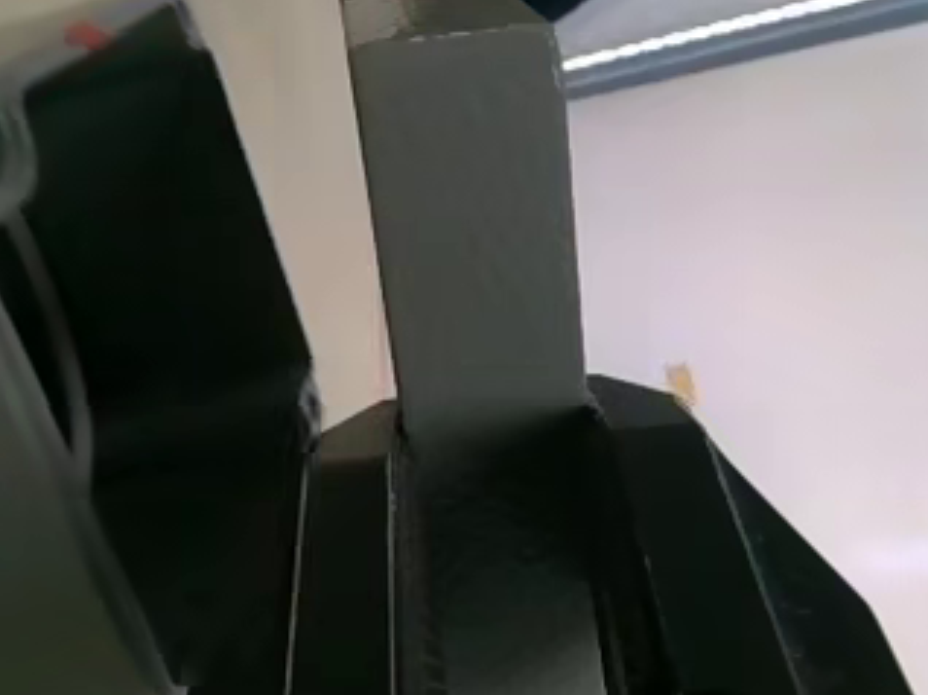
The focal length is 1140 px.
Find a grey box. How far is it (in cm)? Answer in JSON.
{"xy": [456, 68], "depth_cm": 8.2}
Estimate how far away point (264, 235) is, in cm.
16.6
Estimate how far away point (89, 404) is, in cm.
17.1
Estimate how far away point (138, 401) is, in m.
0.17
